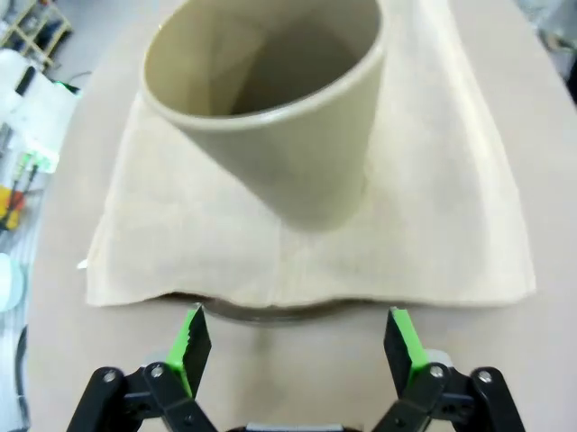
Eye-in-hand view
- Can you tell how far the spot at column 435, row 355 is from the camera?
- 9.8 cm
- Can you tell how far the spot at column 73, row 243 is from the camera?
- 28.8 cm
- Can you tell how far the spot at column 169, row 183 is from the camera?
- 26.6 cm
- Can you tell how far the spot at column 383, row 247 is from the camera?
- 21.2 cm
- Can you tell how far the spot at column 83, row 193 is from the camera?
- 30.5 cm
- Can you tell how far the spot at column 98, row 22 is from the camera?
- 210.9 cm
